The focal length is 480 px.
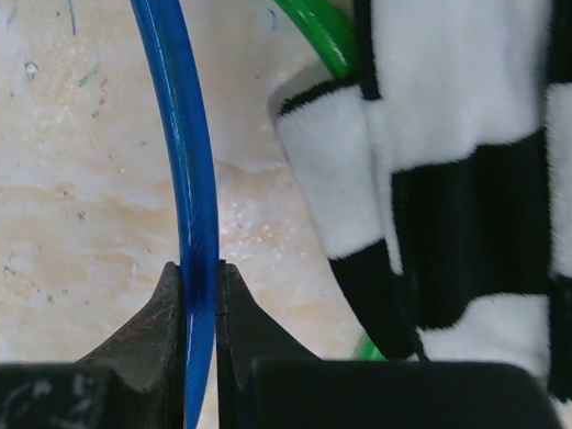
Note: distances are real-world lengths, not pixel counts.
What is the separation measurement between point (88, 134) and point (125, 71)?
0.087 feet

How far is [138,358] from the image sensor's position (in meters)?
0.073

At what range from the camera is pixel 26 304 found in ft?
0.618

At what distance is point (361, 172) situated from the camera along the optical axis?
0.157 meters

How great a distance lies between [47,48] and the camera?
0.484 ft

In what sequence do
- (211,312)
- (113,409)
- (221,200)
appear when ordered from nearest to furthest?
(113,409), (211,312), (221,200)

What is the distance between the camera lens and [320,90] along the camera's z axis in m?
0.152

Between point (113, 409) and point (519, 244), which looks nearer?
point (113, 409)

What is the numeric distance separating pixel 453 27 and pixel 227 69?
0.070 m

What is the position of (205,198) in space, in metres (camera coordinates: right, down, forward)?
(-0.022, -0.004, 0.127)

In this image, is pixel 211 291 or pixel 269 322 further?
pixel 211 291

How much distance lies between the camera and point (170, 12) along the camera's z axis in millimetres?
113

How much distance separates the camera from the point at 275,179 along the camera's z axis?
18.0 cm

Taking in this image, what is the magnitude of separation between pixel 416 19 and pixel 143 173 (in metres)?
0.103

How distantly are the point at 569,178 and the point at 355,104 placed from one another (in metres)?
0.064

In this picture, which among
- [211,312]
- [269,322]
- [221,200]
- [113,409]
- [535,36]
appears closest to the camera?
[113,409]

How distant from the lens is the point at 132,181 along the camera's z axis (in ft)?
0.564

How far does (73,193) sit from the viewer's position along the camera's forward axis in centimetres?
17.1

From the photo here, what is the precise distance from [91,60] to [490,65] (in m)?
0.122

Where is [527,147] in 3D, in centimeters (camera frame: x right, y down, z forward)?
(7.0, -2.0, 14.8)

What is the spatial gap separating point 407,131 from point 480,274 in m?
0.056

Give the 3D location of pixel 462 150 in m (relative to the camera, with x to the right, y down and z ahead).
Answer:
(0.050, -0.018, 0.143)
